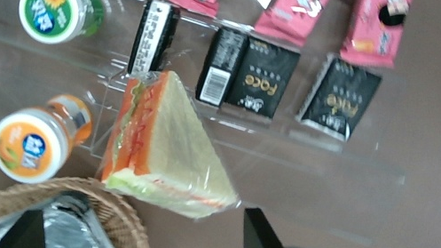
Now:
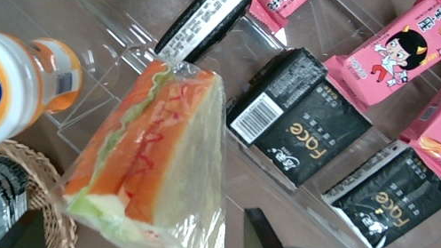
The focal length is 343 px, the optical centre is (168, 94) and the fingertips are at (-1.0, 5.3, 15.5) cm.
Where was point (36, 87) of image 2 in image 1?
[62, 130]
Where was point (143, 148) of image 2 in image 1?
[136, 137]
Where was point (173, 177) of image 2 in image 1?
[156, 145]
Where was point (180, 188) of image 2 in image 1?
[164, 149]
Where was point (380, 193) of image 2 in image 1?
[328, 97]
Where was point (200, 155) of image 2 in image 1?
[175, 127]
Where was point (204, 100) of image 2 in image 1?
[165, 92]
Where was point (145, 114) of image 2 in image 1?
[133, 116]
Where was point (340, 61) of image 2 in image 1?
[268, 14]
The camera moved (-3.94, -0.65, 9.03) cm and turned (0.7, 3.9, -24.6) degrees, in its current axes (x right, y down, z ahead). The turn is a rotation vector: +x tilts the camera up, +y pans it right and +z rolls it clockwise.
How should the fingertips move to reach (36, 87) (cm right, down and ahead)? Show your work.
Same point in image 1: (62, 130)
Lens distortion: small
Corrected for the turn = (62, 130) rotated by (-0.7, -3.9, 24.6) degrees = (30, 81)
Parallax in x = 30 − 36 = -6 px, too small to triangulate
Depth by eye ≈ 16.6 cm
Right of the camera = (x − centre x) × depth / focal length = (36 − 168) × 16.6 / 343 = -6.4 cm
Down from the camera = (y − centre y) × depth / focal length = (87 − 94) × 16.6 / 343 = -0.3 cm
Offset = (right, down, depth) − fingertips = (-6.4, -0.3, 16.6) − (-1.0, 5.3, 15.5) = (-5.4, -5.6, 1.1) cm
Between the fingers? no
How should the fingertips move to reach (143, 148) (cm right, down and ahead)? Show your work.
Same point in image 1: (136, 137)
Lens distortion: small
Corrected for the turn = (136, 137) rotated by (-0.7, -3.9, 24.6) degrees = (97, 119)
Parallax in x = 97 − 143 = -46 px
Pixels from centre = 97 − 168 = -71 px
Depth = (focal length × move right − pixels from centre × move ahead) / parallax = (343 × (-3.94) − (-71) × 9.03) / (-46) = (-1351.42 − (-641.13)) / (-46) = -710.29 / (-46) = 15.4 cm
Right of the camera = (x − centre x) × depth / focal length = (143 − 168) × 15.4 / 343 = -1.1 cm
Down from the camera = (y − centre y) × depth / focal length = (148 − 94) × 15.4 / 343 = 2.4 cm
Offset = (right, down, depth) − fingertips = (-1.1, 2.4, 15.4) − (-1.0, 5.3, 15.5) = (-0.1, -2.9, -0.1) cm
Between the fingers? no
